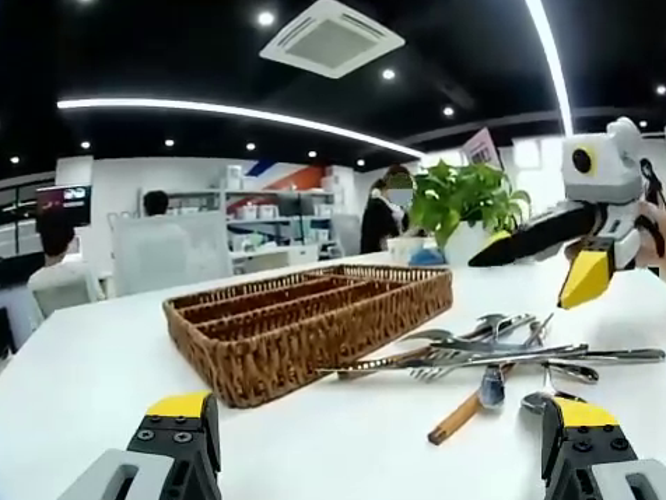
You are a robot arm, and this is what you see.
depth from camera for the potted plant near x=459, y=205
72.6 cm.
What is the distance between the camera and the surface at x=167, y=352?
30.4 cm.
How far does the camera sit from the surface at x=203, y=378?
23.0 cm.
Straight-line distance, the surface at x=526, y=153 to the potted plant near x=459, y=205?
441.7 cm.
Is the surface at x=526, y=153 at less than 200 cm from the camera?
No.
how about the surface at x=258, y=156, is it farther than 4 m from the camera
Yes.
